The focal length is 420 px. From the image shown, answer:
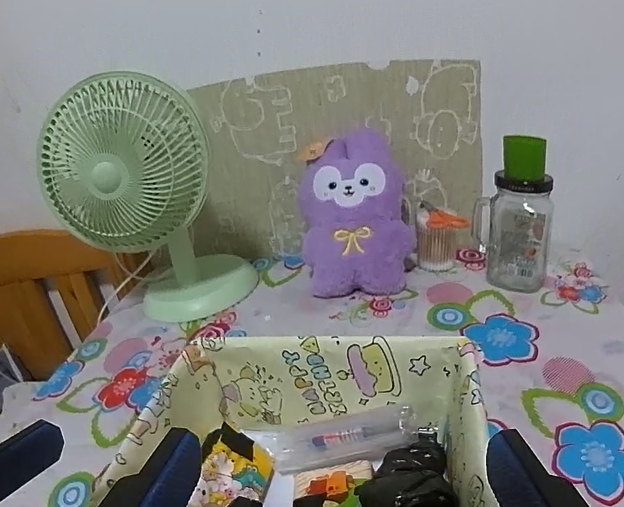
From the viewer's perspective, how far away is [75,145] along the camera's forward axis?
1.307ft

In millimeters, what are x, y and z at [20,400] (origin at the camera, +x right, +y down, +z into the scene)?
(-516, 228, 568)

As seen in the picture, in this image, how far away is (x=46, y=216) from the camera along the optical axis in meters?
0.704

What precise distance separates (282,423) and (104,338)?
33.7 cm

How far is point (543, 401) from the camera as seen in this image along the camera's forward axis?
300 millimetres

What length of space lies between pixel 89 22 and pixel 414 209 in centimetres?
61.7

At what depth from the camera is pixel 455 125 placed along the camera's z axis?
1.787ft

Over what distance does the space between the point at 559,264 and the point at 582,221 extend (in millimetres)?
105

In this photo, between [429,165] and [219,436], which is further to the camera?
[429,165]

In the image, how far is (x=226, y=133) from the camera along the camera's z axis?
0.606m

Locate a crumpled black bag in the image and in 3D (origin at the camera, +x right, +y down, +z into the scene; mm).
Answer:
(408,499), at (47, 120, 176)

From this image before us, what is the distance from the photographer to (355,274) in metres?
0.500

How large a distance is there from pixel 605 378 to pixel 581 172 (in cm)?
35.0

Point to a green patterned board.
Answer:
(442, 115)

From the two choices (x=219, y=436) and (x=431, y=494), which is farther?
(x=219, y=436)

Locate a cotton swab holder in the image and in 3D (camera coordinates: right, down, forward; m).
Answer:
(438, 245), at (0.165, -0.014, 0.532)

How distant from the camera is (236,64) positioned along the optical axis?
56.2 cm

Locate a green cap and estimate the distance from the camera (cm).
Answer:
(525,159), 41.7 cm

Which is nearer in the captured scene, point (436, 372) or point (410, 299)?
point (436, 372)

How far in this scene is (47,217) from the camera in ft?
2.300

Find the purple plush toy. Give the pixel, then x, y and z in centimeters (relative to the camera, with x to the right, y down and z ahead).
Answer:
[353, 221], at (4.9, -3.9, 49.8)

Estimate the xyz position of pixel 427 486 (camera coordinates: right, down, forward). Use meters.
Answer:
(0.057, 0.115, 0.179)

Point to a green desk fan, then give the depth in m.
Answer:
(126, 183), 0.410 m
